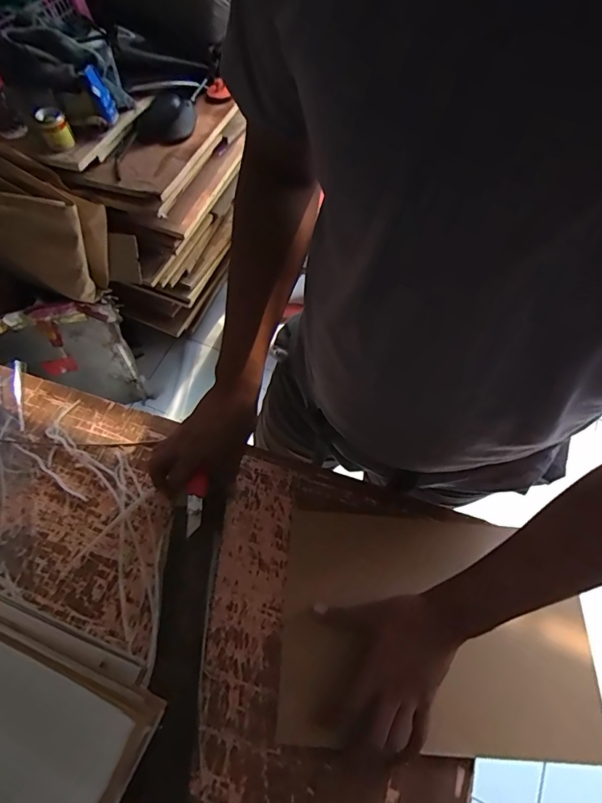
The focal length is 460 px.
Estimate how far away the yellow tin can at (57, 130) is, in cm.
95.3
